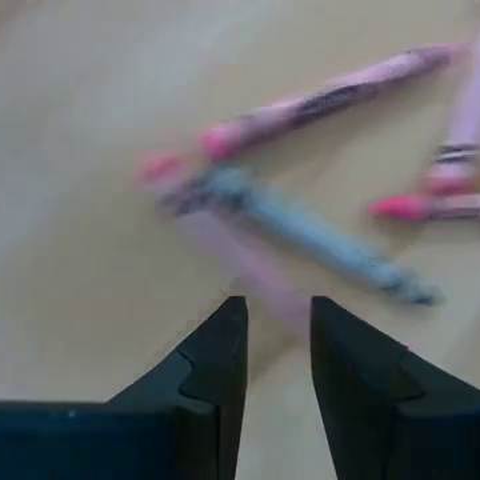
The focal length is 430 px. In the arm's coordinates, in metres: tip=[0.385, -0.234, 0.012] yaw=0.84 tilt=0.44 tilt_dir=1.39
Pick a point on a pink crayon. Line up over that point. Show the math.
Pink crayon: at (230, 138)
Going straight down, the gripper lands at: (251, 300)
Error right in the image ~ -0.008 m
Error up in the image ~ 0.046 m
Image right, in the arm's axes = (cos(yaw), sin(yaw)) = (cos(0.84), sin(0.84)) = (0.667, 0.745)
Image up, in the arm's axes = (-sin(yaw), cos(yaw)) = (-0.745, 0.667)
Move = error right * image right + error up * image up = -0.008 * (0.667, 0.745) + 0.046 * (-0.745, 0.667) = (-0.040, 0.025) m
New position = tip + move = (0.385, -0.234) + (-0.040, 0.025) = (0.345, -0.209) m
Length of the move = sqrt((-0.040)**2 + 0.025**2) = 0.047 m
Lined up to begin with (within 0.02 m)? 0.047 >= 0.02, so no
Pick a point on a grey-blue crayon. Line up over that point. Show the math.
Grey-blue crayon: at (339, 251)
Going straight down, the gripper lands at: (251, 300)
Error right in the image ~ 0.028 m
Error up in the image ~ 0.013 m
Image right, in the arm's axes = (cos(yaw), sin(yaw)) = (cos(0.84), sin(0.84)) = (0.667, 0.745)
Image up, in the arm's axes = (-sin(yaw), cos(yaw)) = (-0.745, 0.667)
Move = error right * image right + error up * image up = 0.028 * (0.667, 0.745) + 0.013 * (-0.745, 0.667) = (0.009, 0.030) m
New position = tip + move = (0.385, -0.234) + (0.009, 0.030) = (0.394, -0.204) m
Length of the move = sqrt(0.009**2 + 0.030**2) = 0.031 m
Lined up to begin with (within 0.02 m)? 0.031 >= 0.02, so no
